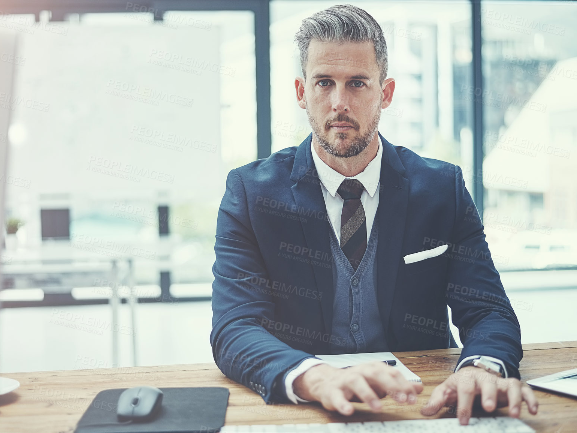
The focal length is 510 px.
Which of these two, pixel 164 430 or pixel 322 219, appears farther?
pixel 322 219

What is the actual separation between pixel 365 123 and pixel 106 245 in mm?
3033

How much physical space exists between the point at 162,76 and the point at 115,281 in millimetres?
1625

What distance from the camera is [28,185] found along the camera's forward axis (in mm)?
3623

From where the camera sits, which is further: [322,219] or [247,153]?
[247,153]

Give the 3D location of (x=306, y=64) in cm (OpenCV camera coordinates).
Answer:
(5, -39, 132)

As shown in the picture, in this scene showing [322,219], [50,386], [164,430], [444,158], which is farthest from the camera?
[444,158]

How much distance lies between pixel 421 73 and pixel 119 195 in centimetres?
256

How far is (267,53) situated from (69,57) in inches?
54.4

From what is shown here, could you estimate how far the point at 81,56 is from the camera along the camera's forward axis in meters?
3.60

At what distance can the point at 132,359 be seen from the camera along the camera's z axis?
2890mm

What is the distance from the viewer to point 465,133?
419 cm

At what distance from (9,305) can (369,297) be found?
3747 mm

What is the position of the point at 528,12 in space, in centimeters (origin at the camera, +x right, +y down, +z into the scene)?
(200, -169, 424)

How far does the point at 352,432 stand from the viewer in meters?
0.74

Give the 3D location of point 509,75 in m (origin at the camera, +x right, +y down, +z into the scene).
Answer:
(1.81, -1.15, 4.19)

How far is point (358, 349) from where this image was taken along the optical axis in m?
1.22

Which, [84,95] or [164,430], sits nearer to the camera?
[164,430]

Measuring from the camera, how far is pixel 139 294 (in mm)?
4182

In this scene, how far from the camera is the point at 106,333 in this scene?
372cm

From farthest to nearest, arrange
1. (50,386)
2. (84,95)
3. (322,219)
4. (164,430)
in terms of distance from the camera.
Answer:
(84,95) → (322,219) → (50,386) → (164,430)

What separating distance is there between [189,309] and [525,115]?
3.22 meters

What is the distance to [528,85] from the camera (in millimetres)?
4283
